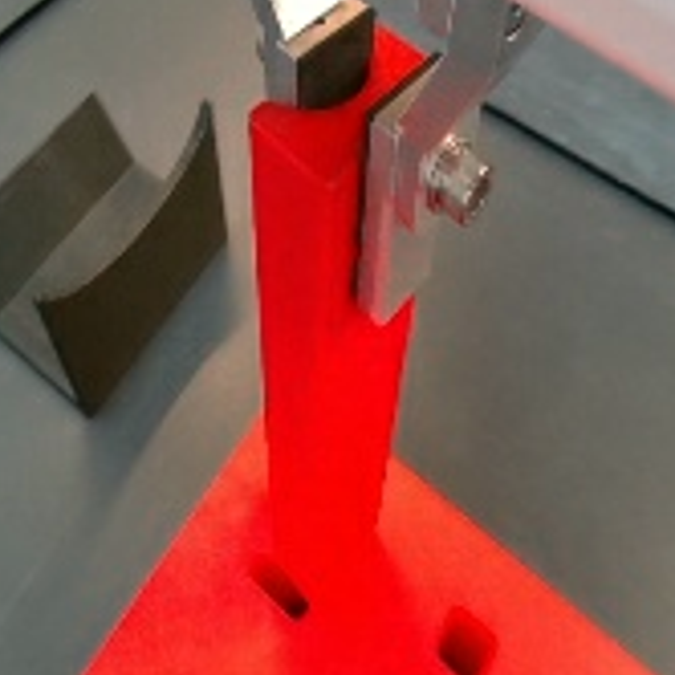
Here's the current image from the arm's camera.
Prompt: How far from the camera would you say the surface at (x=136, y=563) is?
Response: About 297 mm.

Prompt: Please report the distance between the lens and the surface at (x=327, y=241).
Response: About 128 mm.

Prompt: depth of the surface at (x=469, y=555)
Response: About 253 mm.

Prompt: I'm checking: the surface at (x=172, y=67) further than 800 mm from the camera?
Response: No.

Prompt: Estimate how far from the lens the surface at (x=355, y=485) is.
Response: About 207 mm.

Prompt: distance from camera to the surface at (x=302, y=555)?
Response: About 220 mm.

Prompt: How much distance separates the camera from the surface at (x=534, y=63)?
Response: About 430 mm.

